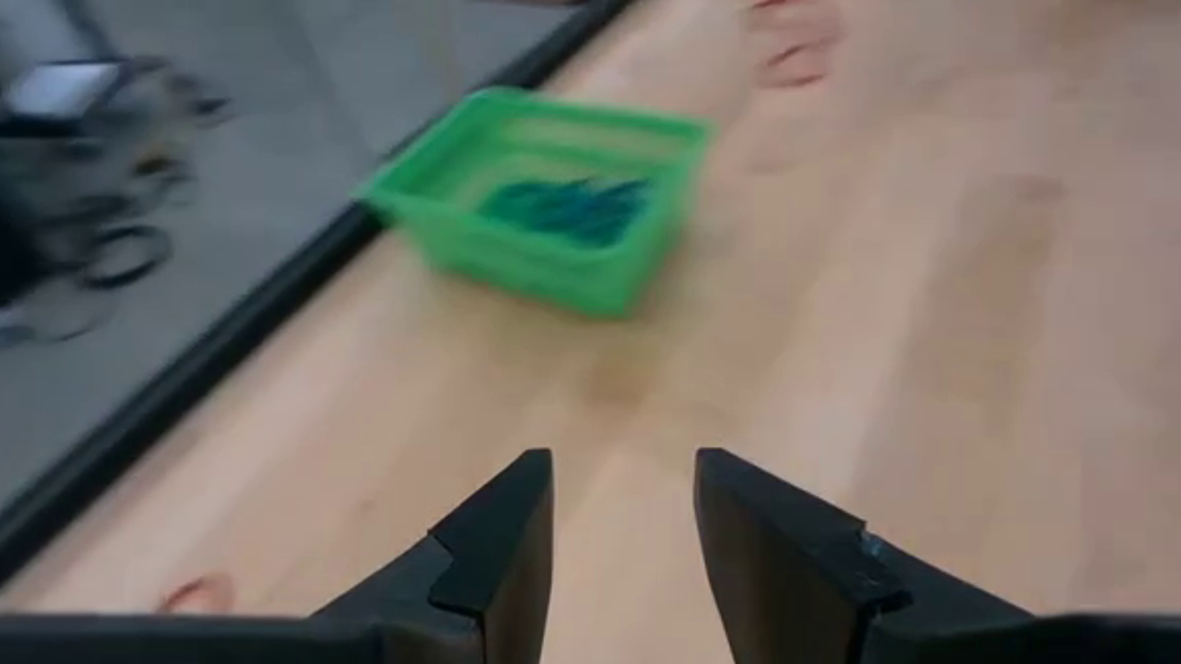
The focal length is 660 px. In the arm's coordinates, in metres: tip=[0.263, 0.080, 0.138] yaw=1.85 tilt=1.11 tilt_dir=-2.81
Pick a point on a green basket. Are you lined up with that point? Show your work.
Green basket: at (538, 195)
Spot straight below the gripper: below the image
Error right in the image ≈ -0.039 m
Error up in the image ≈ 0.293 m
Image right, in the arm's axes = (cos(yaw), sin(yaw)) = (cos(1.85), sin(1.85)) = (-0.276, 0.961)
Image up, in the arm's axes = (-sin(yaw), cos(yaw)) = (-0.961, -0.276)
Move = error right · image right + error up · image up = -0.039 · (-0.276, 0.961) + 0.293 · (-0.961, -0.276) = (-0.271, -0.118) m
New position = tip + move = (0.263, 0.080) + (-0.271, -0.118) = (-0.008, -0.038) m
Distance to move = √((-0.271)² + (-0.118)²) = 0.296 m
Lined up (within 0.02 m)? 0.296 ≥ 0.02, so no
